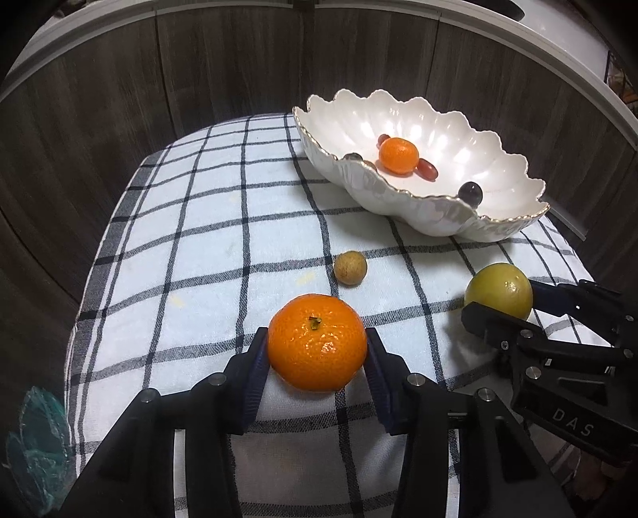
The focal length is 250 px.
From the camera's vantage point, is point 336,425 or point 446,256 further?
point 446,256

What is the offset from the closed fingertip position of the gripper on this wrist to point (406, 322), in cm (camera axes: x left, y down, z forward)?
(-6.0, -0.1, 2.0)

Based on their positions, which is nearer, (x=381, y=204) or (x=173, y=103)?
(x=381, y=204)

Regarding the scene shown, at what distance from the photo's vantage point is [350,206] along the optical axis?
0.716 ft

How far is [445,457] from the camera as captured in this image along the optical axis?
4.1 centimetres

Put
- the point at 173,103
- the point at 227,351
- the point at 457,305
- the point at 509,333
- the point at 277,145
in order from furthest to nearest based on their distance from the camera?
the point at 173,103
the point at 277,145
the point at 457,305
the point at 227,351
the point at 509,333

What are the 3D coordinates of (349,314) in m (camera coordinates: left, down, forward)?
(-0.015, 0.019, 0.104)

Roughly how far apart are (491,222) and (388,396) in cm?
13.5

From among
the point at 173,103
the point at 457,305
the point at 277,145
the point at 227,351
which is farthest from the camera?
the point at 173,103

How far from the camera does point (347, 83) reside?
542 mm

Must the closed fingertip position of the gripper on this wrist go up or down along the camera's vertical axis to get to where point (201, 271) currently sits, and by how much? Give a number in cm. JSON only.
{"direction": "up", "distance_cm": 3.4}

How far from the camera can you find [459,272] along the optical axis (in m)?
0.18

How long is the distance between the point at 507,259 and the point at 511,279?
0.352 feet

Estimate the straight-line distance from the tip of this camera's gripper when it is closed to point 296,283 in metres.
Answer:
0.05

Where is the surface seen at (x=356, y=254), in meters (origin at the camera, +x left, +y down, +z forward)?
(-0.027, -0.011, 0.161)

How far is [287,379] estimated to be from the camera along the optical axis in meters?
0.09

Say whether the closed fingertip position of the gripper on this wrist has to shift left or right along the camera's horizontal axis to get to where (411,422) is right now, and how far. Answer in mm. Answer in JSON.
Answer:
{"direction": "right", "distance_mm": 29}

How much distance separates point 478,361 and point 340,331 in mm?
112

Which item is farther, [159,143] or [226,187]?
[159,143]

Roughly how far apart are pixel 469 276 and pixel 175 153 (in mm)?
387

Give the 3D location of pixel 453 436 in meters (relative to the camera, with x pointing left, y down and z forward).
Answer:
(-0.076, 0.092, 0.096)

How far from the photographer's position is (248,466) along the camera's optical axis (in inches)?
3.67

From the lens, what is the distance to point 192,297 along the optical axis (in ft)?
0.50

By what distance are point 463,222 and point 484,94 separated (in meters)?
0.53

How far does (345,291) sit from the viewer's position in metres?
0.16

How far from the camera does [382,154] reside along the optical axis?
234 millimetres

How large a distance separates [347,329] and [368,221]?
0.435 feet
